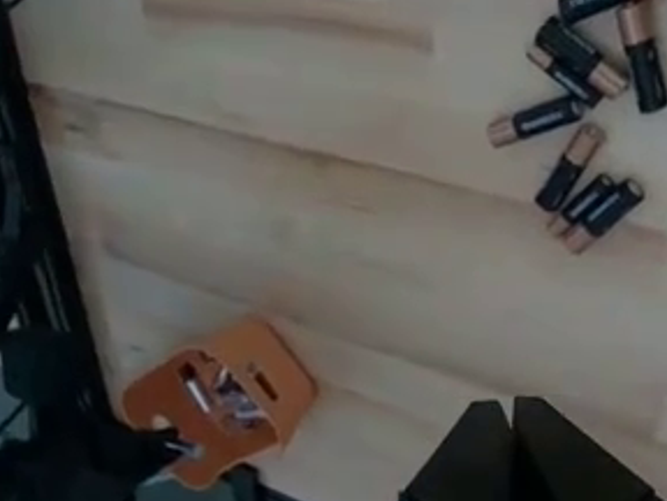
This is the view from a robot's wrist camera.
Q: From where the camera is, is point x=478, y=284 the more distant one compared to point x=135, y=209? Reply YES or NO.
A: NO
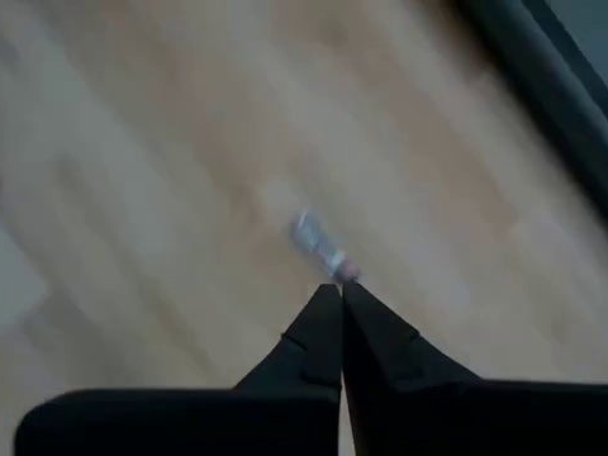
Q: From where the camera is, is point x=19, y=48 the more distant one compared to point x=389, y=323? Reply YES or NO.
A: YES
